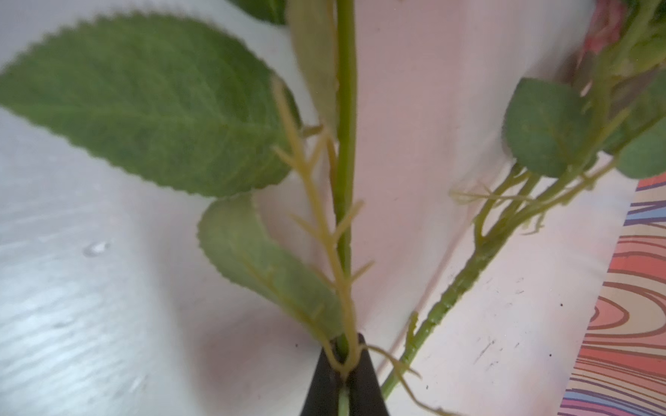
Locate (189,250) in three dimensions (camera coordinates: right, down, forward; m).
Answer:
(-0.035, 0.010, 0.062)

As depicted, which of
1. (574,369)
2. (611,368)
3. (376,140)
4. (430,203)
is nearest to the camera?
(376,140)

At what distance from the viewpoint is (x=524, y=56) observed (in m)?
0.099

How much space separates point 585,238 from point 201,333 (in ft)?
0.898

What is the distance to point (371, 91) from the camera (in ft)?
0.238

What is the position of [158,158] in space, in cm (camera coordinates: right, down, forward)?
(-3.6, -0.9, 5.3)

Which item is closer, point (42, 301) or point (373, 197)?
point (42, 301)

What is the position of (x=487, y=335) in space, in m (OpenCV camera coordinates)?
(0.101, 0.078, 0.162)

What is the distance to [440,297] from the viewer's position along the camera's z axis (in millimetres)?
121

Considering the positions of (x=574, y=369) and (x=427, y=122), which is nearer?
(x=427, y=122)

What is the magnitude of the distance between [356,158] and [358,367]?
5.8 cm

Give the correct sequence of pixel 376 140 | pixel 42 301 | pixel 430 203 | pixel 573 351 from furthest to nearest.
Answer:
1. pixel 573 351
2. pixel 430 203
3. pixel 376 140
4. pixel 42 301

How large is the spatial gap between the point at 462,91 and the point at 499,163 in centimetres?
4.2

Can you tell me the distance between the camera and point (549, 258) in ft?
0.570

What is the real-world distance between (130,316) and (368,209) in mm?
69

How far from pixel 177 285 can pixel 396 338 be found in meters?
0.093

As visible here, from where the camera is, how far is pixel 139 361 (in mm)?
65

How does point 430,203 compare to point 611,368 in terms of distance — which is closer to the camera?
point 430,203

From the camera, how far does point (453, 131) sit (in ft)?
0.305

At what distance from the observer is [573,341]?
278 millimetres

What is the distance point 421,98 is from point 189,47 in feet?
0.215

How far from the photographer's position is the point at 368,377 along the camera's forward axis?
72 mm

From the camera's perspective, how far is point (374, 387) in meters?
0.068
